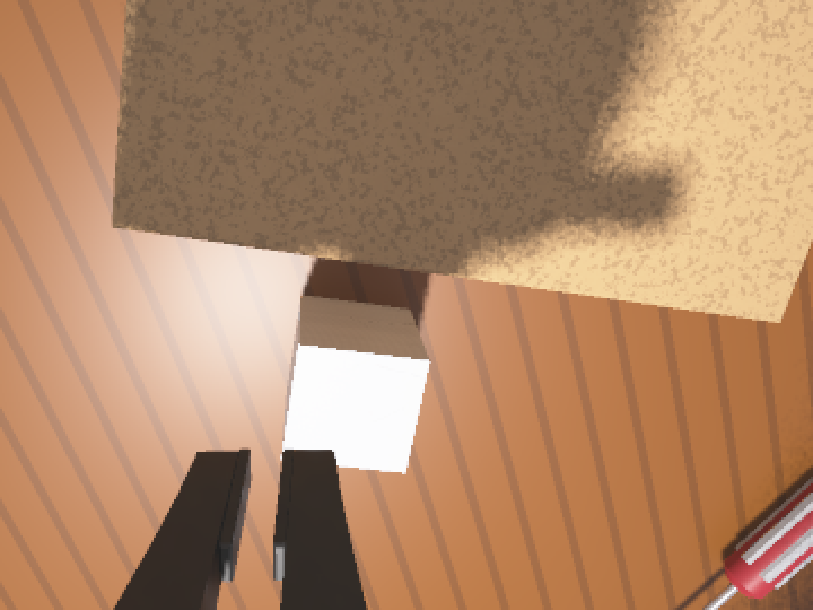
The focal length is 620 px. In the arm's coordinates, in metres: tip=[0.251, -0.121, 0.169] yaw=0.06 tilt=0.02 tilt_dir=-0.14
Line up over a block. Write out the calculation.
Block: pixel (355, 382)
Spot straight below the gripper: (288, 274)
Error right in the image ≈ 0.019 m
Error up in the image ≈ -0.018 m
Image right, in the arm's axes = (cos(yaw), sin(yaw)) = (cos(0.06), sin(0.06)) = (0.998, 0.060)
Image up, in the arm's axes = (-sin(yaw), cos(yaw)) = (-0.060, 0.998)
Move = error right * image right + error up * image up = 0.019 * (0.998, 0.060) + (-0.018) * (-0.060, 0.998) = (0.020, -0.017) m
New position = tip + move = (0.251, -0.121) + (0.020, -0.017) = (0.271, -0.138) m
Distance to move = sqrt(0.020^2 + (-0.017)^2) = 0.026 m
Lined up before moving (within 0.02 m)? 0.026 >= 0.02, so no
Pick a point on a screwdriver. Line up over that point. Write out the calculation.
Screwdriver: pixel (773, 552)
Spot straight below the gripper: (288, 274)
Error right in the image ≈ 0.173 m
Error up in the image ≈ -0.103 m
Image right, in the arm's axes = (cos(yaw), sin(yaw)) = (cos(0.06), sin(0.06)) = (0.998, 0.060)
Image up, in the arm's axes = (-sin(yaw), cos(yaw)) = (-0.060, 0.998)
Move = error right * image right + error up * image up = 0.173 * (0.998, 0.060) + (-0.103) * (-0.060, 0.998) = (0.179, -0.092) m
New position = tip + move = (0.251, -0.121) + (0.179, -0.092) = (0.430, -0.213) m
Distance to move = sqrt(0.179^2 + (-0.092)^2) = 0.201 m
Lined up before moving (within 0.02 m)? 0.201 >= 0.02, so no
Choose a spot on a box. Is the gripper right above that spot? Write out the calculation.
Box: pixel (493, 14)
Spot straight below the gripper: (288, 274)
Error right in the image ≈ 0.036 m
Error up in the image ≈ 0.074 m
Image right, in the arm's axes = (cos(yaw), sin(yaw)) = (cos(0.06), sin(0.06)) = (0.998, 0.060)
Image up, in the arm's axes = (-sin(yaw), cos(yaw)) = (-0.060, 0.998)
Move = error right * image right + error up * image up = 0.036 * (0.998, 0.060) + 0.074 * (-0.060, 0.998) = (0.031, 0.076) m
New position = tip + move = (0.251, -0.121) + (0.031, 0.076) = (0.282, -0.045) m
Distance to move = sqrt(0.031^2 + 0.076^2) = 0.082 m
Lined up (within 0.02 m)? 0.082 >= 0.02, so no
